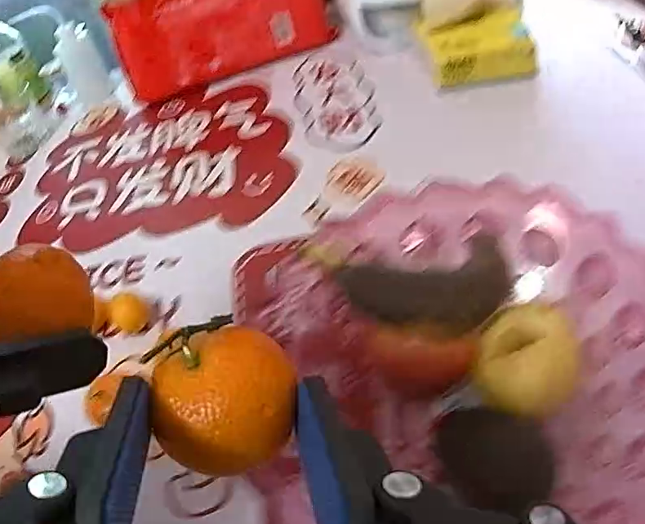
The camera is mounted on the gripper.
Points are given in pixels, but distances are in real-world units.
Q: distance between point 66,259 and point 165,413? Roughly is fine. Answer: Between point 66,259 and point 165,413, the distance is 0.06 meters.
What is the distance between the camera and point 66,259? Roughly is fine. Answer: The camera is separated from point 66,259 by 0.13 meters.
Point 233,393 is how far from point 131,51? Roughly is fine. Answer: distance from point 131,51 to point 233,393 is roughly 0.58 meters
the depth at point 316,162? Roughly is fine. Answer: In camera coordinates, point 316,162 has a depth of 0.48 meters.
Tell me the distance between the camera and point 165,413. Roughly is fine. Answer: The camera is separated from point 165,413 by 0.11 meters.
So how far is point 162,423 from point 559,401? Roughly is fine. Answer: The real-world distance between point 162,423 and point 559,401 is approximately 0.22 meters.
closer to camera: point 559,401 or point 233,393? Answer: Of point 559,401 and point 233,393, the shallower in depth is point 233,393.
